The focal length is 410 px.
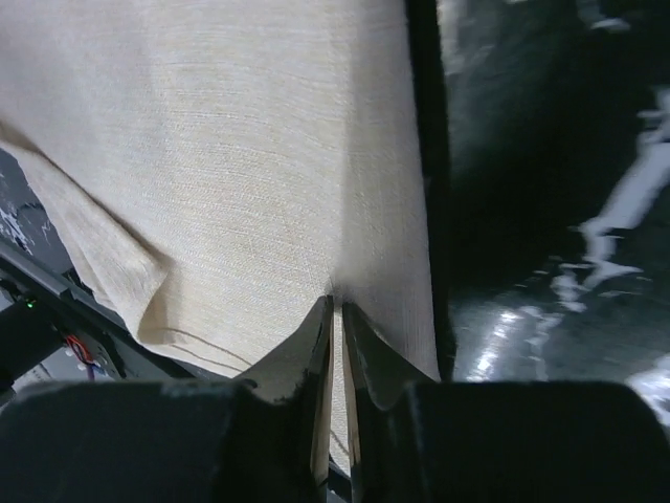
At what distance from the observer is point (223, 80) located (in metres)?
0.122

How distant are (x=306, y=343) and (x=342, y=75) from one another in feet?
0.214

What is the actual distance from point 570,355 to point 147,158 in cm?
16.5

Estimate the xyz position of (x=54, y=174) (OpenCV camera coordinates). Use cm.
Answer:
(-15.2, -4.3, 21.6)

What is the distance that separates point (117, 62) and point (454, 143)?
0.123 meters

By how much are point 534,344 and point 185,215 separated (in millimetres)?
140

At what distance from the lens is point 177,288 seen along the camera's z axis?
0.218 m

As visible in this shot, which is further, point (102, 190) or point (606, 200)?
point (102, 190)

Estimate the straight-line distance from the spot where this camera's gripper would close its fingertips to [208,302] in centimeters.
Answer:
8.9

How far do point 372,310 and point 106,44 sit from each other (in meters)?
0.130

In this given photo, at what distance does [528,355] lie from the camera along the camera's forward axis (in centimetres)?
12.0

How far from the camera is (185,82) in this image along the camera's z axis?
0.426 ft

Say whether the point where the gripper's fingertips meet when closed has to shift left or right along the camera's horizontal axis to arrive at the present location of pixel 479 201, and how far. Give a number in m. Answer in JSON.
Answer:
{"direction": "right", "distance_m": 0.036}

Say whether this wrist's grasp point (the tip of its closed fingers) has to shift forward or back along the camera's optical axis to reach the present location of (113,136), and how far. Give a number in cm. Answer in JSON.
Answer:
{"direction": "forward", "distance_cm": 2.1}

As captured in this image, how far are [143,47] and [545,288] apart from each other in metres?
0.142

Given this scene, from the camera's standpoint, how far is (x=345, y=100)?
0.337 feet

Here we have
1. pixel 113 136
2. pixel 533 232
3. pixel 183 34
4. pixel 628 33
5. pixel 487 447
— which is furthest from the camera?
pixel 113 136

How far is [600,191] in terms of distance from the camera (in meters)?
0.084

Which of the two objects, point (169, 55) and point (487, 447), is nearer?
point (487, 447)

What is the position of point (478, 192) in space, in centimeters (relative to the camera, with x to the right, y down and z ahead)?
(3.4, -1.5, 9.9)

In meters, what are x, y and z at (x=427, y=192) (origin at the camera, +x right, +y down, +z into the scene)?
(0.023, -0.017, 0.107)

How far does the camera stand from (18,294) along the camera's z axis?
1.415ft

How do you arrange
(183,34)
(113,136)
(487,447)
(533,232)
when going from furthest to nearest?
1. (113,136)
2. (183,34)
3. (533,232)
4. (487,447)

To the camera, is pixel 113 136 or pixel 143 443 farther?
pixel 113 136

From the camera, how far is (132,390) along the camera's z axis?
33mm

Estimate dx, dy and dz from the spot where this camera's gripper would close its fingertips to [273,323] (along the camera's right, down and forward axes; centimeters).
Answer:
(-2.8, 1.1, 3.8)

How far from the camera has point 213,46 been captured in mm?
116
